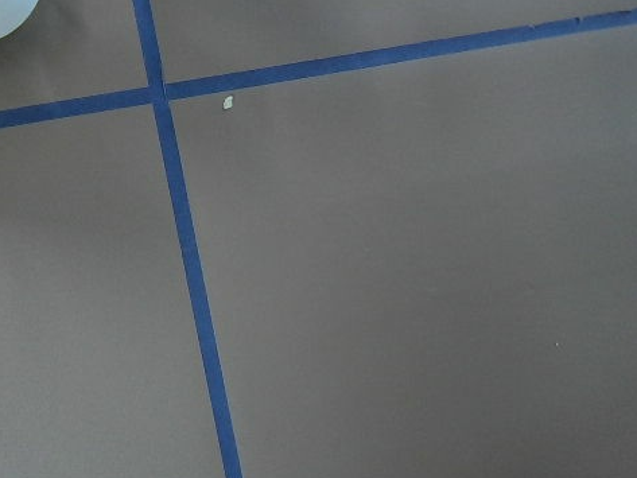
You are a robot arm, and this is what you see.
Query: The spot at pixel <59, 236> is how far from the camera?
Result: Approximately 36 cm.
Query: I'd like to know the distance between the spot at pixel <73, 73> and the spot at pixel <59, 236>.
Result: Approximately 10 cm.
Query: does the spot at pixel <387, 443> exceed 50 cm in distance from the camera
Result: No.
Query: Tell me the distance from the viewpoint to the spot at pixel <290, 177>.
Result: Approximately 38 cm.
